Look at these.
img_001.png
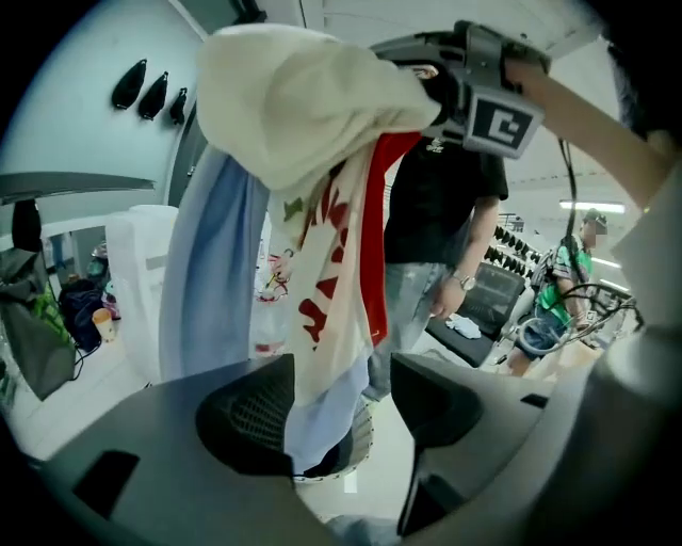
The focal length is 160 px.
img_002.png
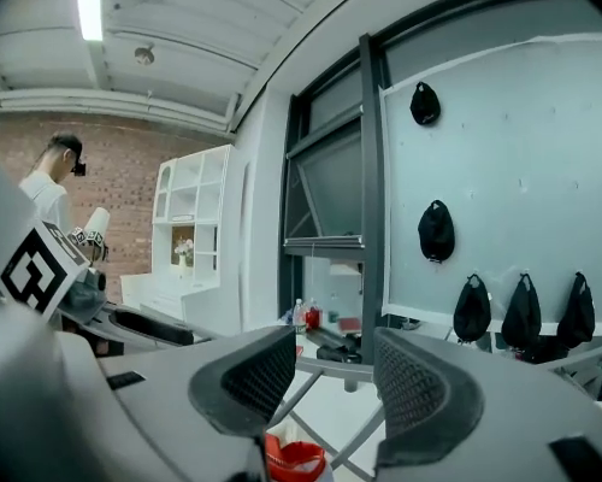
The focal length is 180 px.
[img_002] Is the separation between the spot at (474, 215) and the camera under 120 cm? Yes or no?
yes
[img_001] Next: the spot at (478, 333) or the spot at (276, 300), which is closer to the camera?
The spot at (276, 300), by the look of it.
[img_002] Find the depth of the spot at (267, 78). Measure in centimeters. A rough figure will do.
About 149 cm from the camera.
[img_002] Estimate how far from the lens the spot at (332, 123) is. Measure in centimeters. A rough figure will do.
It's about 108 cm away.
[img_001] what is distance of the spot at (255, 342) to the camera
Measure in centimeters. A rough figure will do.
It's roughly 72 cm from the lens.
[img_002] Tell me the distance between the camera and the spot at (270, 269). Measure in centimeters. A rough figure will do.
154 cm.
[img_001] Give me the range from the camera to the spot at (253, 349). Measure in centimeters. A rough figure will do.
It's 74 cm away.
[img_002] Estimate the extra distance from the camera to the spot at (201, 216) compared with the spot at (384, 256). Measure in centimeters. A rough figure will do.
Roughly 71 cm.
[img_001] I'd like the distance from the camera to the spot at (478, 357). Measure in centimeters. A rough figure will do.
Close to 71 cm.
